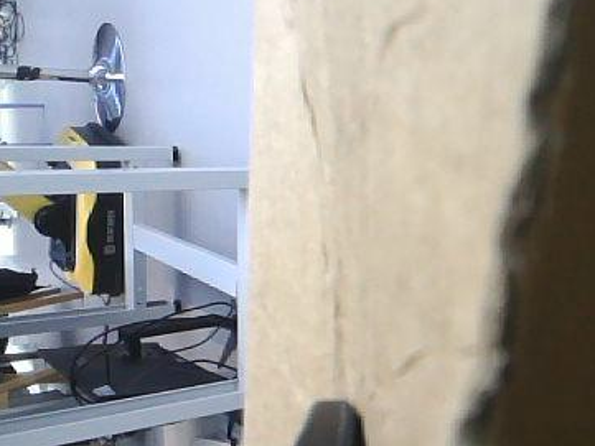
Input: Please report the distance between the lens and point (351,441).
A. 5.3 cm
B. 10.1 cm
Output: B
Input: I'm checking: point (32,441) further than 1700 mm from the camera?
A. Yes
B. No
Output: B
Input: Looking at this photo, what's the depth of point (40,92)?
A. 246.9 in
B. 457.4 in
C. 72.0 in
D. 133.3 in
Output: D
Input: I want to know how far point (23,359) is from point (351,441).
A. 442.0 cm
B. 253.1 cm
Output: B
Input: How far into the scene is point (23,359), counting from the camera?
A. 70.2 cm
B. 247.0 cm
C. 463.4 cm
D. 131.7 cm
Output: B
